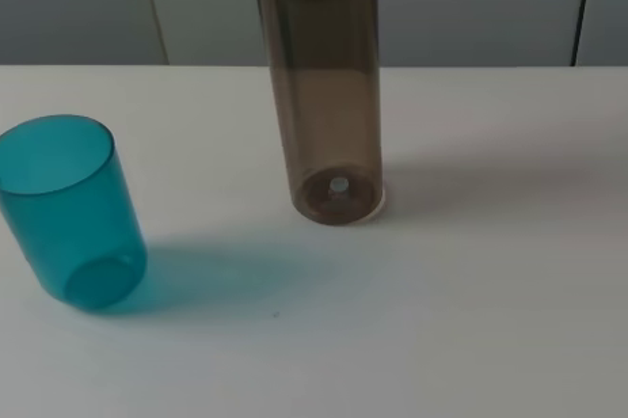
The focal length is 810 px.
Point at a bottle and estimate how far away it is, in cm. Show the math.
Location: (320, 102)
Endpoints: (274, 99), (379, 96)
Apparent size = sqrt((379 - 274)**2 + (99 - 96)**2) = 105 px
True size ~ 6.1 cm
Depth = focal length * true size / apparent size = 810 * 6.1 / 105 = 47.1 cm
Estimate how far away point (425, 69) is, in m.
0.66
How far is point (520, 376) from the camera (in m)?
0.45
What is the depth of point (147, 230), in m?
0.54
